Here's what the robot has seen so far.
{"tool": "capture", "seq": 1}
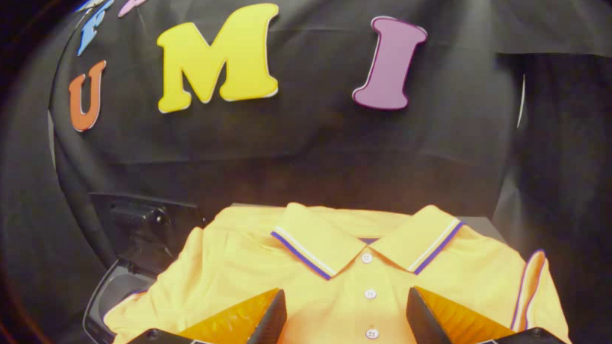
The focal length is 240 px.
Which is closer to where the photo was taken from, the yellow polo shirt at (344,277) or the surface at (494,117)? yellow polo shirt at (344,277)
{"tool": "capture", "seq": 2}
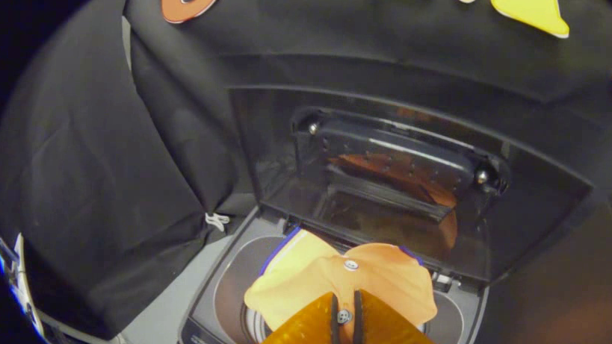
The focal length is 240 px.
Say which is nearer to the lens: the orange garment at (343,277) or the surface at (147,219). orange garment at (343,277)
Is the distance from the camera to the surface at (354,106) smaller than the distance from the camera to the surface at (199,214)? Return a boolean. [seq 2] true
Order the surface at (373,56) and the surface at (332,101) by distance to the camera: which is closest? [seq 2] surface at (332,101)
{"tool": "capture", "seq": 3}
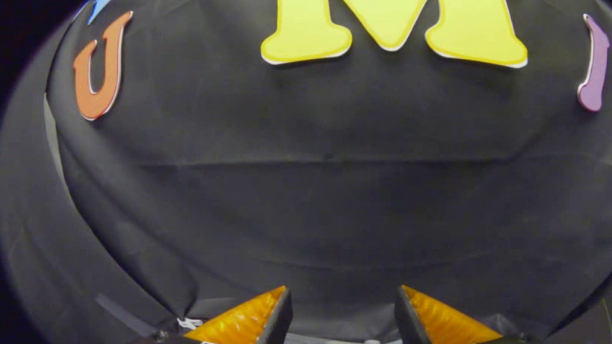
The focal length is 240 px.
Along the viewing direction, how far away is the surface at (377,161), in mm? 332
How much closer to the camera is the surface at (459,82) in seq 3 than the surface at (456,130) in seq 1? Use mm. 268
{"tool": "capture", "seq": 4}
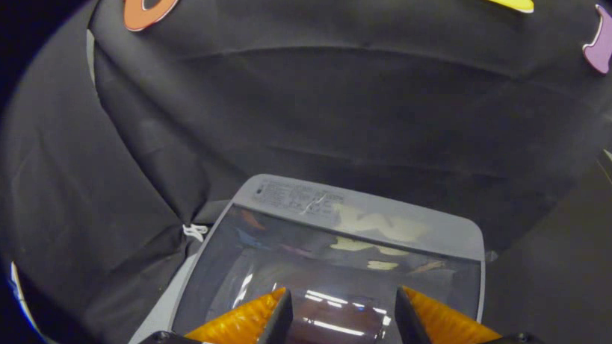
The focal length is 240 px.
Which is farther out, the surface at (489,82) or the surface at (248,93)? surface at (248,93)
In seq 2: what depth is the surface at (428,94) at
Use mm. 410
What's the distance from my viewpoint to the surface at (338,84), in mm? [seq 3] 292
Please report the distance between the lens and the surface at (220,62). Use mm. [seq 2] 577
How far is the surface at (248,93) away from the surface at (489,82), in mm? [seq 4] 320
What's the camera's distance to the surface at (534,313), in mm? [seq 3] 222
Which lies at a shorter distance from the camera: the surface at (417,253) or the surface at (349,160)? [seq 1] surface at (417,253)
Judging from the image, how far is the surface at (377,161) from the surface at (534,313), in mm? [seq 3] 503
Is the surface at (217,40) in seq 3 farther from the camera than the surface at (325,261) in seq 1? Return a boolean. true
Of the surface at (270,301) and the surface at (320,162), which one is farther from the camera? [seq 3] surface at (320,162)
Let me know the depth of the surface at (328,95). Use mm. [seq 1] 555
